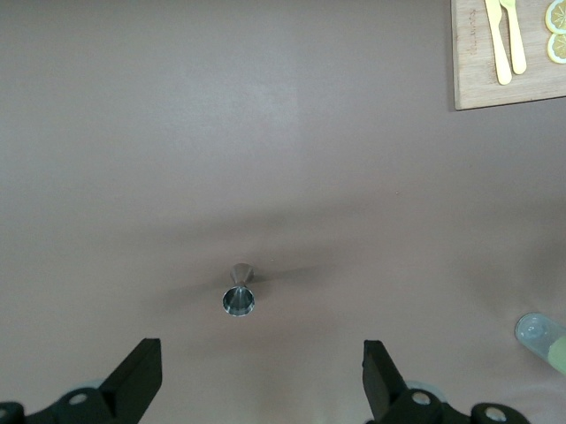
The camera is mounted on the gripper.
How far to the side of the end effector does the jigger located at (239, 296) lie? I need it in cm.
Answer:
Probably 6.3 cm left.
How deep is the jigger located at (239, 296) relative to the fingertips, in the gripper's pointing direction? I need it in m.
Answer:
0.361 m from the fingertips.
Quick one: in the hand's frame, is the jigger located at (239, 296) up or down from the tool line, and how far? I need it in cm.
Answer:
It's 9.5 cm down in the gripper's frame.
